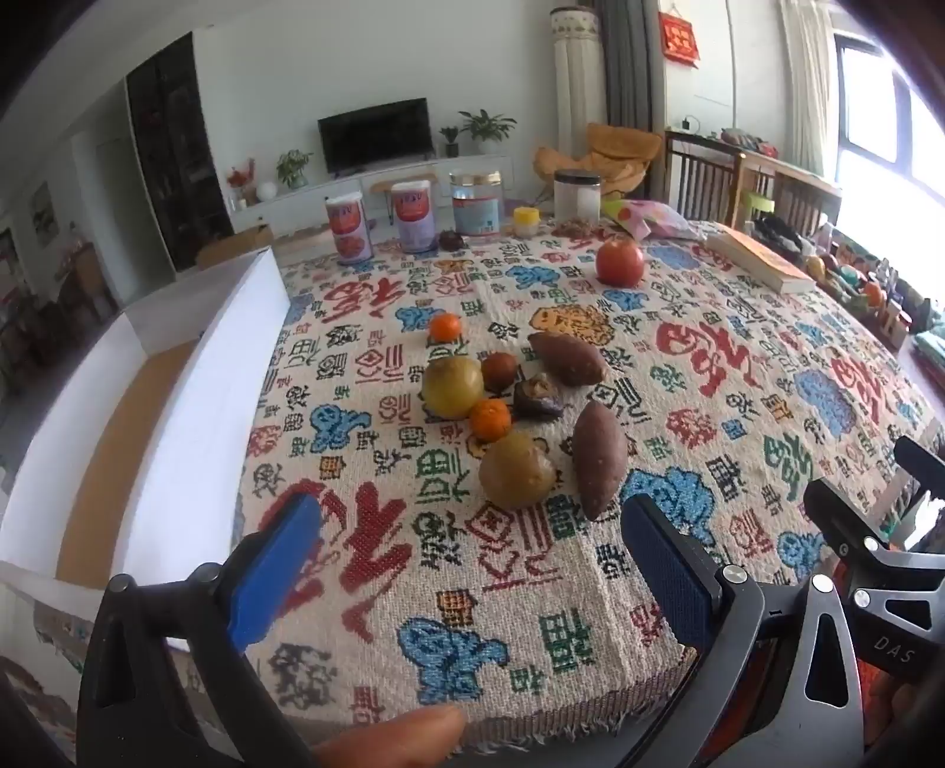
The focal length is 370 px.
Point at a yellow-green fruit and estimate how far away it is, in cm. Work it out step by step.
Location: (454, 387)
Edge pixels: (453, 356), (453, 419)
Apparent size = 419 − 356 = 63 px
Actual size ≈ 4.9 cm
Distance from the camera = focal length × actual size ÷ apparent size = 370 × 4.9 ÷ 63 = 28.8 cm
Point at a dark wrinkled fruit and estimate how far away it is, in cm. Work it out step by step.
Location: (536, 398)
Edge pixels: (514, 410), (559, 391)
Apparent size = √((559 − 514)² + (410 − 391)²) = 49 px
Actual size ≈ 3.9 cm
Distance from the camera = focal length × actual size ÷ apparent size = 370 × 3.9 ÷ 49 = 29.4 cm
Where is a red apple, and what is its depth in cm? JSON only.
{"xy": [618, 257], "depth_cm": 41.8}
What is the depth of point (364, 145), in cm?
231.5
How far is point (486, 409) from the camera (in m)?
0.274
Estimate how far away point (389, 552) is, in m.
0.218
